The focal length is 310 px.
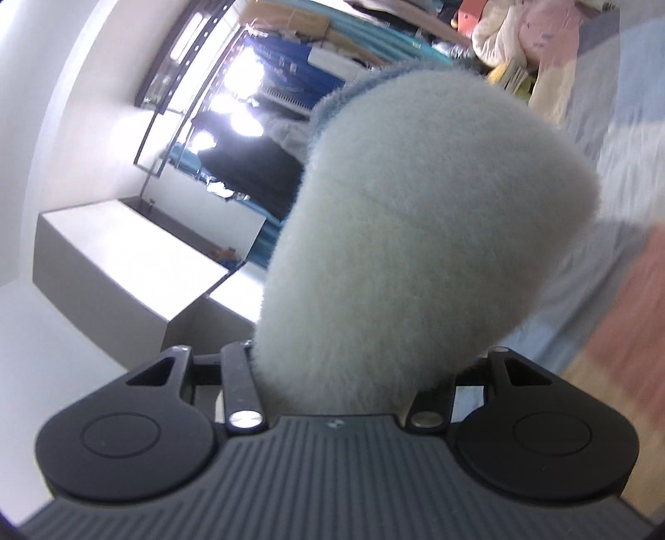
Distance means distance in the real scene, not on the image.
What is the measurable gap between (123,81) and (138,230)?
953 millimetres

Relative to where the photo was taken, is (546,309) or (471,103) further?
(546,309)

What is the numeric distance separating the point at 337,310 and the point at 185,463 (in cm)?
4.5

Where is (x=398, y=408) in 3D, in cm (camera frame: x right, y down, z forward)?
(1.4, 3.5, 6.6)

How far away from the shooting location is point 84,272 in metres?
1.17

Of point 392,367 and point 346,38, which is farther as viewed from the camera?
point 346,38

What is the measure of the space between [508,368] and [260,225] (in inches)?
88.53

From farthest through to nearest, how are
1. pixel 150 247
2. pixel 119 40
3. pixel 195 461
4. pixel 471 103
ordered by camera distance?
1. pixel 150 247
2. pixel 119 40
3. pixel 471 103
4. pixel 195 461

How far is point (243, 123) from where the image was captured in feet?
4.37

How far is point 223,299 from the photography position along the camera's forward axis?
1613mm

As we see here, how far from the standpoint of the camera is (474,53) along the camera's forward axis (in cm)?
135.5

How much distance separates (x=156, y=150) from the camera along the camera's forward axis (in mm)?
1902

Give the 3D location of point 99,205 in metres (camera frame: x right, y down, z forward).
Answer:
(-1.632, -0.369, 1.628)

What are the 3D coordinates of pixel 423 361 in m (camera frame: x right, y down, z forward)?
(0.019, 0.023, 0.066)

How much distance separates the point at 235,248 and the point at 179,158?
2.797ft

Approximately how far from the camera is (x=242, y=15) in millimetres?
1156

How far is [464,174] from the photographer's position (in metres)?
0.06

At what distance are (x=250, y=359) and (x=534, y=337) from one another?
403mm

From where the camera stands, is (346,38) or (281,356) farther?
(346,38)

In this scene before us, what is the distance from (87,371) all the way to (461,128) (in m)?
1.80

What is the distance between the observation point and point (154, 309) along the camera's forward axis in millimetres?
1214

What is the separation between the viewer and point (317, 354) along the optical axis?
69 millimetres

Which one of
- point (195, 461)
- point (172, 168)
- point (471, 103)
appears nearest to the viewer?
point (195, 461)
